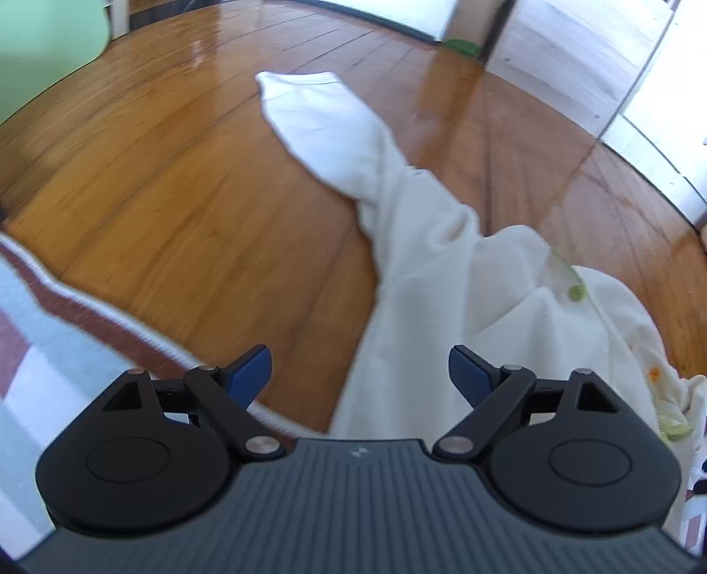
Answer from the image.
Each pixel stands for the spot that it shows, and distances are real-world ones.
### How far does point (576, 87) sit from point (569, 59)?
9.4 cm

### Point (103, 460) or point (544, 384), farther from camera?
point (544, 384)

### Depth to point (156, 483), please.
4.5 cm

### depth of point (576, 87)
71.9 cm

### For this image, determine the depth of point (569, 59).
66.6 cm

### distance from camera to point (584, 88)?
70.9 cm

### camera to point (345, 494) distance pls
4.9 cm

